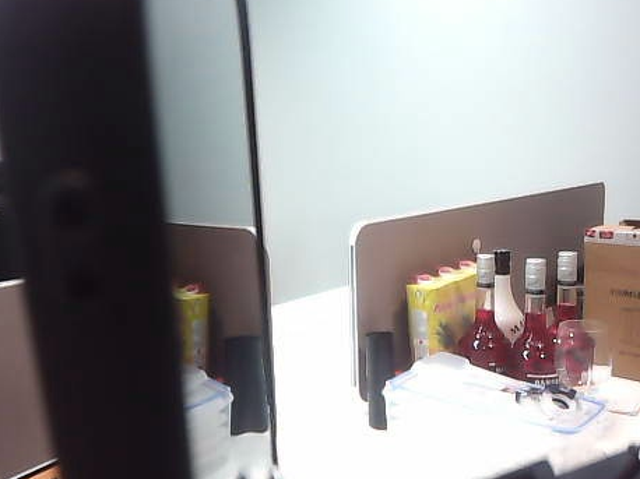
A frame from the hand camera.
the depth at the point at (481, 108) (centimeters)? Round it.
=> 245
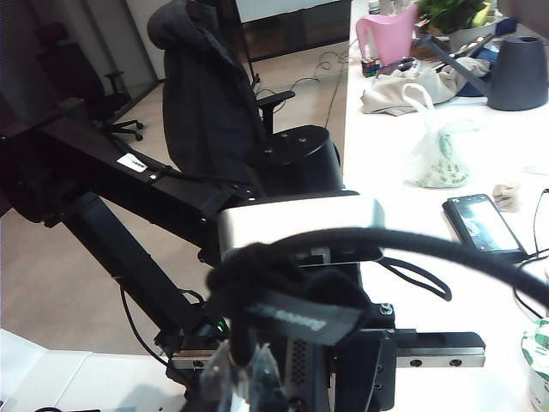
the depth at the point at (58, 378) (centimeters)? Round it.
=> 65
